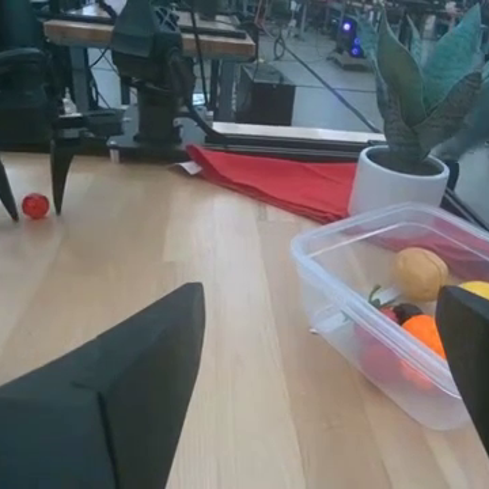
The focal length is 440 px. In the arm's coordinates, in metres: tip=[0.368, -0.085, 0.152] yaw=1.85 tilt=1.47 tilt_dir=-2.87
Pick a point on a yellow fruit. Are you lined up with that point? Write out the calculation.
Yellow fruit: at (419, 265)
Spot straight below the gripper: below the image
Gap right in the image ~ 0.122 m
Gap up in the image ~ 0.232 m
Image right, in the arm's axes = (cos(yaw), sin(yaw)) = (cos(1.85), sin(1.85)) = (-0.276, 0.961)
Image up, in the arm's axes = (-sin(yaw), cos(yaw)) = (-0.961, -0.276)
Move = gap right * image right + gap up * image up = 0.122 * (-0.276, 0.961) + 0.232 * (-0.961, -0.276) = (-0.257, 0.053) m
Goal = tip + move = (0.368, -0.085) + (-0.257, 0.053) = (0.111, -0.032) m
Length of the move = sqrt((-0.257)**2 + 0.053**2) = 0.262 m
Lined up (within 0.02 m)? 0.262 >= 0.02, so no
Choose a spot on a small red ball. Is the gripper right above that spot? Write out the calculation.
Small red ball: at (35, 203)
Spot straight below the gripper: below the image
Gap right in the image ~ -0.237 m
Gap up in the image ~ 0.314 m
Image right, in the arm's axes = (cos(yaw), sin(yaw)) = (cos(1.85), sin(1.85)) = (-0.276, 0.961)
Image up, in the arm's axes = (-sin(yaw), cos(yaw)) = (-0.961, -0.276)
Move = gap right * image right + gap up * image up = -0.237 * (-0.276, 0.961) + 0.314 * (-0.961, -0.276) = (-0.236, -0.314) m
Goal = tip + move = (0.368, -0.085) + (-0.236, -0.314) = (0.132, -0.399) m
Length of the move = sqrt((-0.236)**2 + (-0.314)**2) = 0.393 m
Lined up (within 0.02 m)? 0.393 >= 0.02, so no
